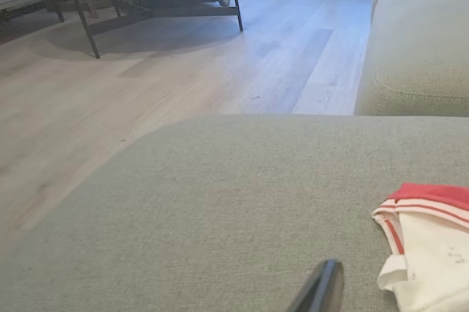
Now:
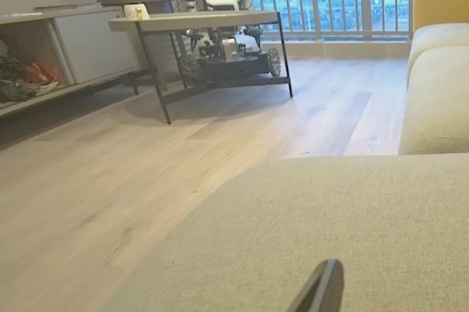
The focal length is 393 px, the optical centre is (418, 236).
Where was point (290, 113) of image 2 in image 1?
[239, 50]
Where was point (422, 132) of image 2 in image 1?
[381, 85]
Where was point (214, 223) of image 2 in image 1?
[95, 209]
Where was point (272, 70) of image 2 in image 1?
out of view
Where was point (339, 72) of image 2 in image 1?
[297, 5]
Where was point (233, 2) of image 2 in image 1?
out of view
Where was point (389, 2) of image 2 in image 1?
out of view
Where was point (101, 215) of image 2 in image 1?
[12, 167]
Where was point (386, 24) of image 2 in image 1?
out of view
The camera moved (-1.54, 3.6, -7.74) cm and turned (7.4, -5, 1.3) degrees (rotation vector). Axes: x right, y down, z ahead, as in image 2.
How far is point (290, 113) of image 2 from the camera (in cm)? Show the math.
In image 1: (239, 50)
Lens distortion: small
Without the rotation = (239, 50) rotated by (-7.4, 5, -1.3) degrees = (283, 117)
Parallax in x = 283 - 290 = -7 px, too small to triangulate
Depth ≈ 202.1 cm
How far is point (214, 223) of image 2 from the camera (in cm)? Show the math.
In image 1: (95, 209)
Lens distortion: too large to triangulate
Depth ≈ 38.4 cm
